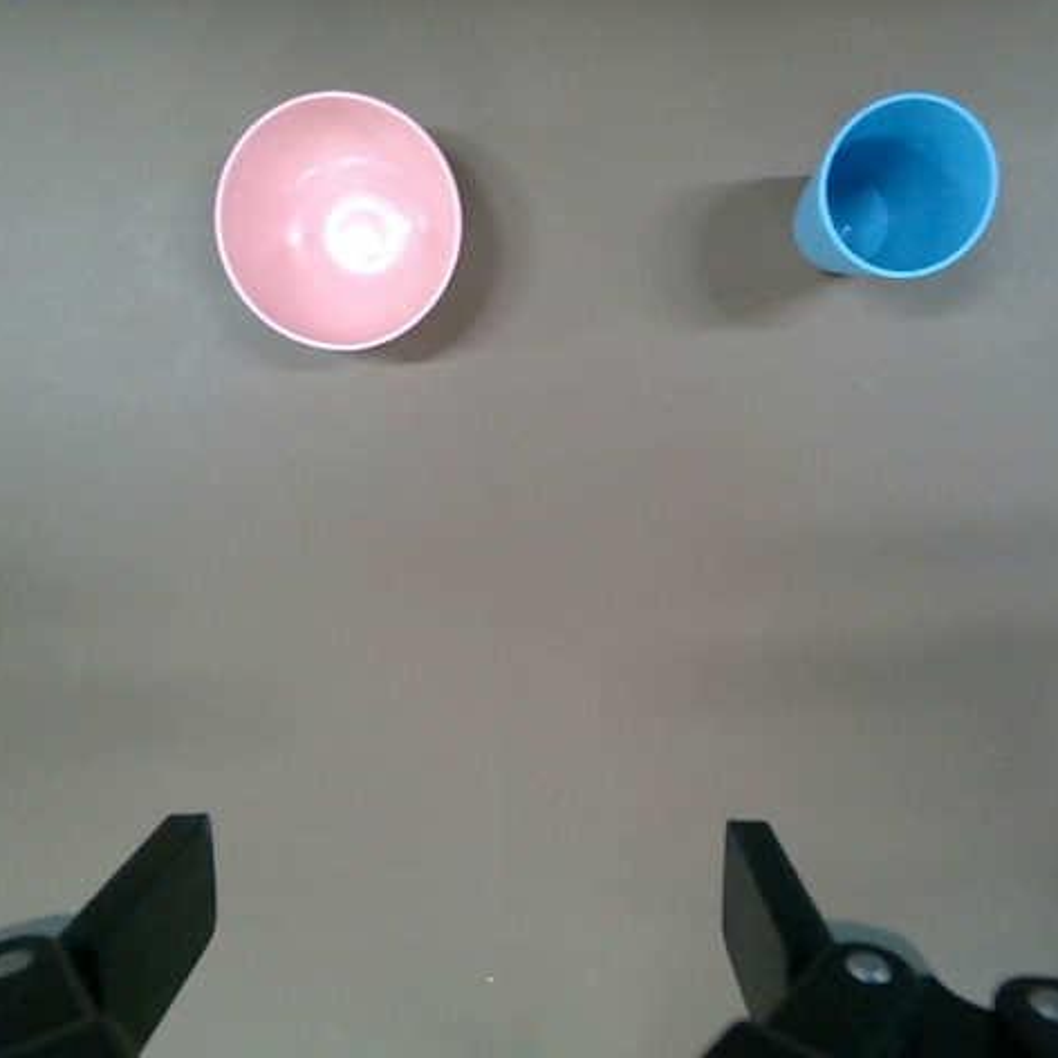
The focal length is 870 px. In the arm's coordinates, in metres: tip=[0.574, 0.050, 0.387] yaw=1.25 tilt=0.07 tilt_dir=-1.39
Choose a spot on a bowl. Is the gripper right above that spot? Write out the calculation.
Bowl: at (337, 196)
Where the gripper would land: (547, 526)
Error right in the image ≈ -0.122 m
Error up in the image ≈ 0.202 m
Image right, in the arm's axes = (cos(yaw), sin(yaw)) = (cos(1.25), sin(1.25)) = (0.315, 0.949)
Image up, in the arm's axes = (-sin(yaw), cos(yaw)) = (-0.949, 0.315)
Move = error right × image right + error up × image up = -0.122 × (0.315, 0.949) + 0.202 × (-0.949, 0.315) = (-0.230, -0.052) m
Goal = tip + move = (0.574, 0.050) + (-0.230, -0.052) = (0.344, -0.002) m
Length of the move = √((-0.230)² + (-0.052)²) = 0.236 m
Lined up (within 0.02 m)? 0.236 ≥ 0.02, so no
